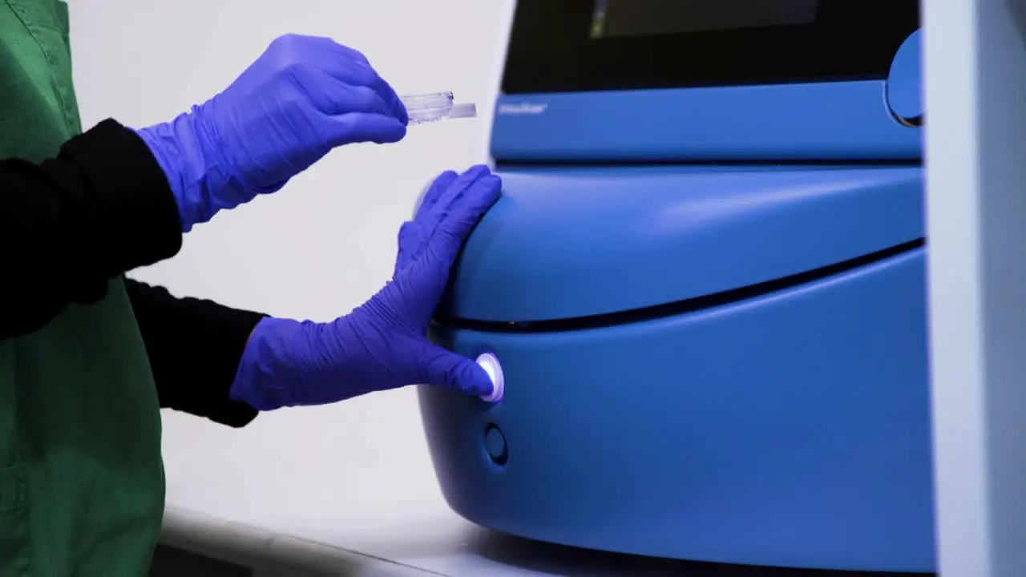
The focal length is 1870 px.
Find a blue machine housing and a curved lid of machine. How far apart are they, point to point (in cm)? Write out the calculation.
Blue machine housing: at (702, 325), depth ≈ 113.3 cm
Curved lid of machine: at (672, 233), depth ≈ 114.4 cm
Offset across the image ≈ 5.9 cm
Depth offset = 114.4 − 113.3 = 1.1 cm
Straight-line distance = √(offset across the image² + depth offset²) = √(5.9² + 1.1²) = 6.0 cm
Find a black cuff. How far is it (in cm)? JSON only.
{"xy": [127, 195], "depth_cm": 112.3}
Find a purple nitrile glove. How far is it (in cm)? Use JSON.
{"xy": [378, 320], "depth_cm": 131.8}
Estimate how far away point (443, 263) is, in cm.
128.4
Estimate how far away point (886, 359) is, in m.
1.09
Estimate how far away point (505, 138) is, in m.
1.37
